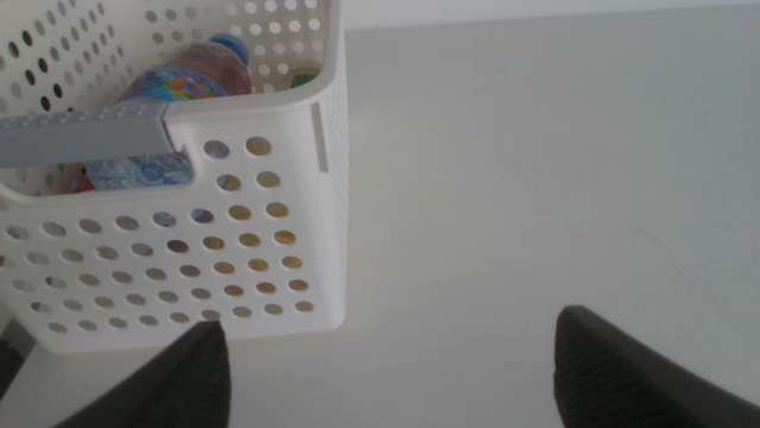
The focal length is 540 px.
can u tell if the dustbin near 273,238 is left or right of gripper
Left, no doubt.
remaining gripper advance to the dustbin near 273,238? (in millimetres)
Close to 122 mm.
